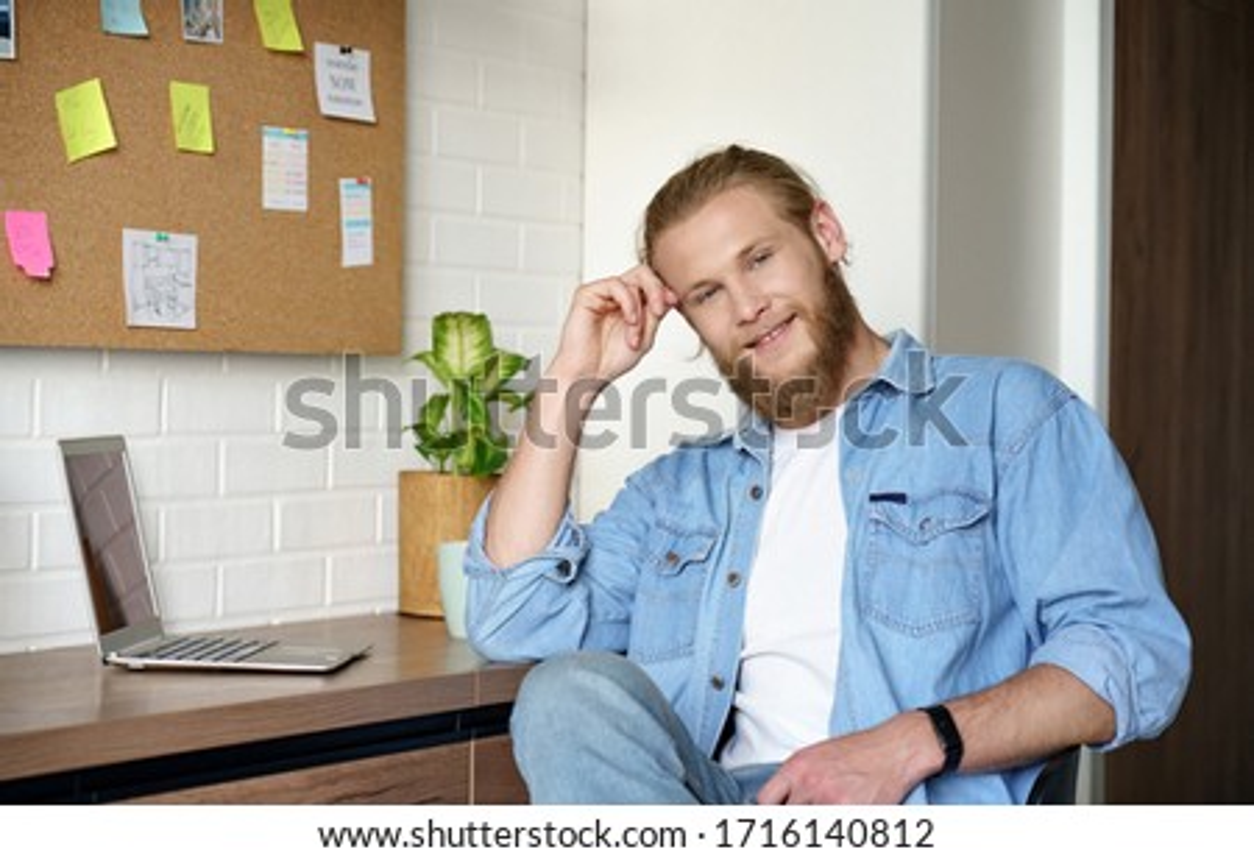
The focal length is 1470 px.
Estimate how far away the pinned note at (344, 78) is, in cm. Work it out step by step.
Edges: (344, 45), (344, 120)
Physical size ≈ 13.0 cm
Size in the image = 120 − 45 = 75 px
Depth = focal length × physical size ÷ size in the image = 1470 × 13.0 ÷ 75 = 254.8 cm
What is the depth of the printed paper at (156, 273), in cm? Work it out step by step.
Edges: (158, 230), (158, 328)
Physical size ≈ 15.4 cm
Size in the image = 328 − 230 = 98 px
Depth = focal length × physical size ÷ size in the image = 1470 × 15.4 ÷ 98 = 231.0 cm
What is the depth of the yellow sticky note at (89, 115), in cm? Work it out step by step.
Edges: (74, 85), (94, 156)
Physical size ≈ 11.3 cm
Size in the image = √((94 − 74)² + (156 − 85)²) = 74 px
Depth = focal length × physical size ÷ size in the image = 1470 × 11.3 ÷ 74 = 224.5 cm
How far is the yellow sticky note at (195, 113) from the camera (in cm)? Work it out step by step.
Edges: (189, 82), (195, 153)
Physical size ≈ 11.4 cm
Size in the image = √((195 − 189)² + (153 − 82)²) = 71 px
Depth = focal length × physical size ÷ size in the image = 1470 × 11.4 ÷ 71 = 236.0 cm
